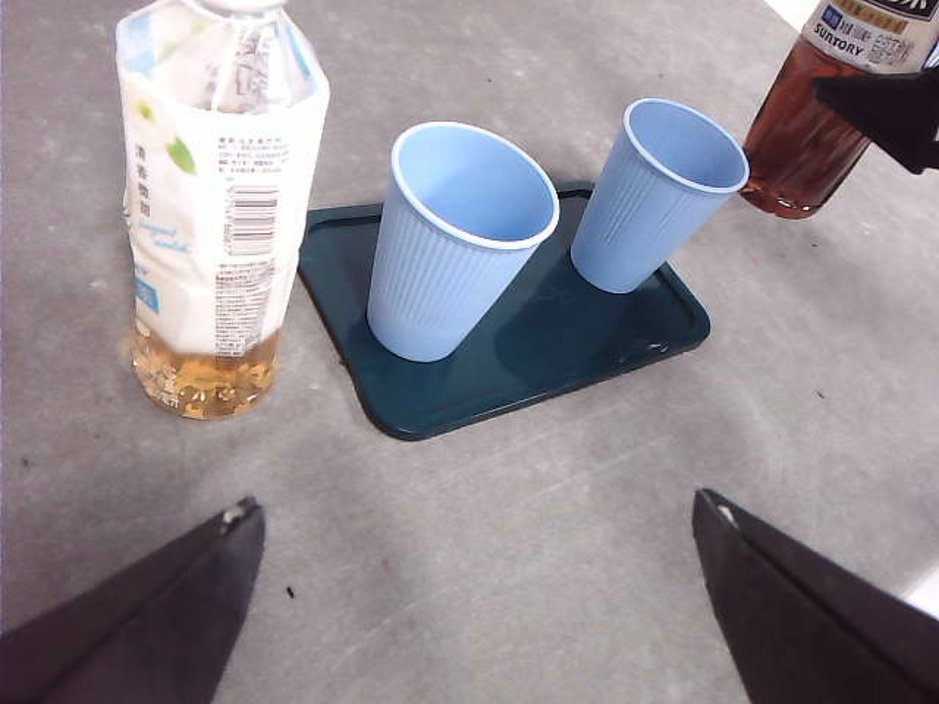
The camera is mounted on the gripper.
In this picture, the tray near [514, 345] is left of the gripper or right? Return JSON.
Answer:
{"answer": "right"}
